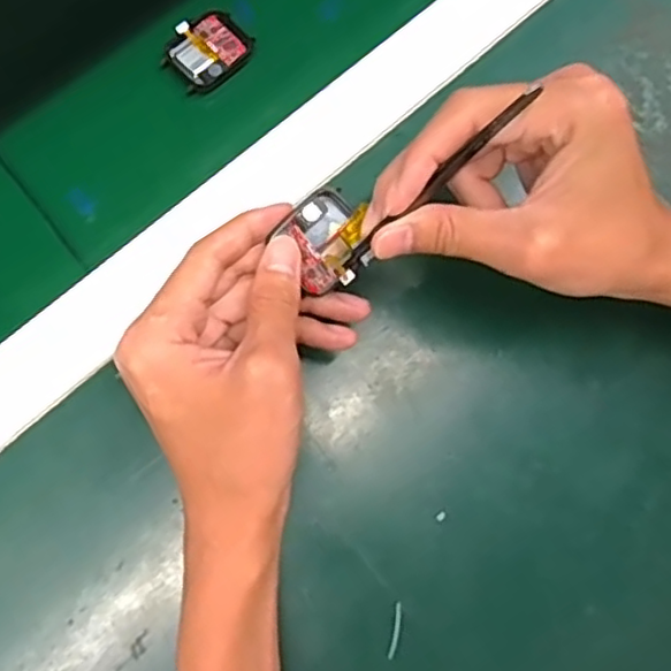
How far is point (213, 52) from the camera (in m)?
0.40
